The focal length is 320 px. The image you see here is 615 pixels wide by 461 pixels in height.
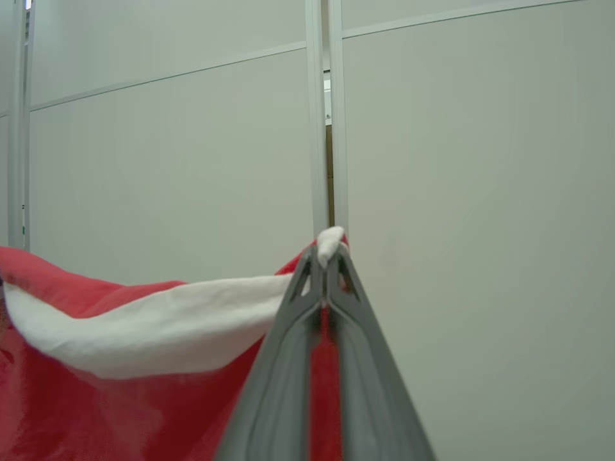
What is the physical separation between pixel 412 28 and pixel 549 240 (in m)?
0.530

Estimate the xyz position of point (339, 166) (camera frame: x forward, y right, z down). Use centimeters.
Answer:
(71.7, 7.4, -14.6)

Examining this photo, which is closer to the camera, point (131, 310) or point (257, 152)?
point (131, 310)

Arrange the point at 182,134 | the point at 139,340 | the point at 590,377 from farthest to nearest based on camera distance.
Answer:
the point at 182,134
the point at 590,377
the point at 139,340

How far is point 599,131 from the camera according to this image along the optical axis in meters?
0.576

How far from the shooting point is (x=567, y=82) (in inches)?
23.35

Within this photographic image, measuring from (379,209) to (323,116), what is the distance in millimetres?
249

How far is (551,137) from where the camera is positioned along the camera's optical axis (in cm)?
60.0

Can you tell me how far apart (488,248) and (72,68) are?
1242mm

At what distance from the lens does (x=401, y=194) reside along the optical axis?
681mm

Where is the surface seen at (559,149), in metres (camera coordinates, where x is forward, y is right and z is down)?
(0.596, 0.494, -0.159)

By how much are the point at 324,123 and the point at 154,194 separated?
49.3 centimetres

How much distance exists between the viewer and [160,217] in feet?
2.779

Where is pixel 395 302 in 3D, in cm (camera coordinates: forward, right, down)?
(68.0, 19.1, 15.6)

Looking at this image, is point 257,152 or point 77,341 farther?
point 257,152

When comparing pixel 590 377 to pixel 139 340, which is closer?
pixel 139 340

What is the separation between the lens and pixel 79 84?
0.929m

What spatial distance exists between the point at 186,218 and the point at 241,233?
161mm

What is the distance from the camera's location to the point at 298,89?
0.738 metres

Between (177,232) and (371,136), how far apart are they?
545 millimetres

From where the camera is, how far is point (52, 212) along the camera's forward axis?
37.57 inches

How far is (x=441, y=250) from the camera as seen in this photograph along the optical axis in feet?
2.152

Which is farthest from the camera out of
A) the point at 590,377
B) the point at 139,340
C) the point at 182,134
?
the point at 182,134
